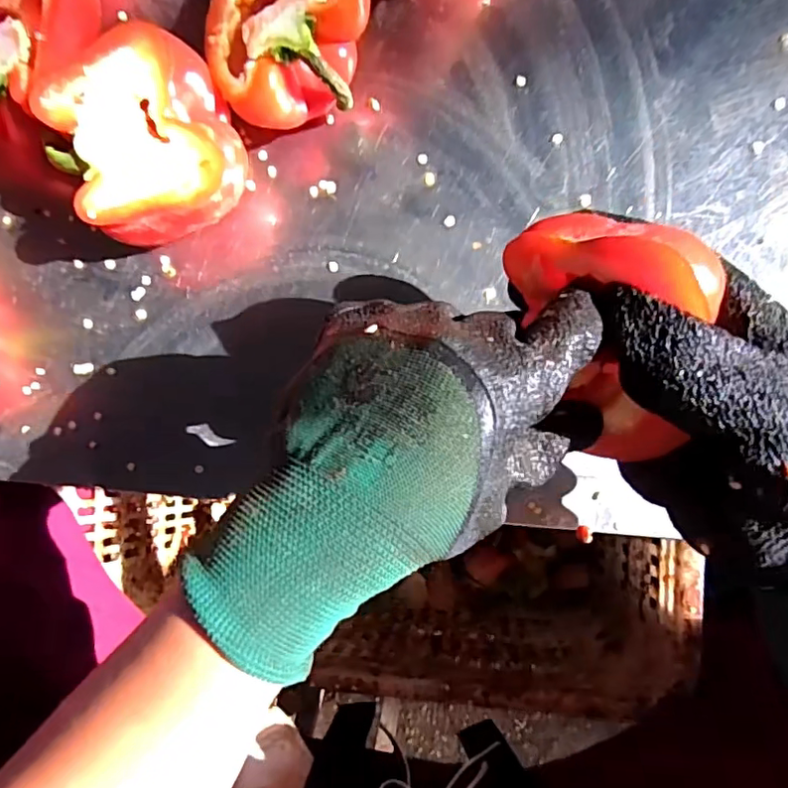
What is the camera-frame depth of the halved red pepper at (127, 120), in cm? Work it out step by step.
Opposite edges: (103, 33), (198, 231)
Real size parallel to the image plane ≈ 12.7 cm
Apparent size = sqrt((198 - 103)^2 + (231 - 33)^2) = 220 px
Focal length ≈ 560 px
Depth = focal length * real size / apparent size = 560 * 12.7 / 220 = 32.3 cm
